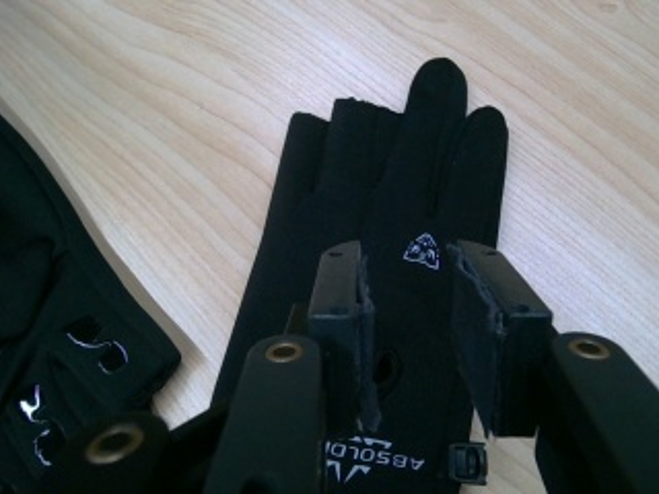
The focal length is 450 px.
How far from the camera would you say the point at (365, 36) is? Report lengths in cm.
23.1 cm
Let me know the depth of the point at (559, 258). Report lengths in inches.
7.2 in
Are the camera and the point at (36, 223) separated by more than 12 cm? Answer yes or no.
yes
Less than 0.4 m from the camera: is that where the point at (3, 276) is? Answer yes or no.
yes
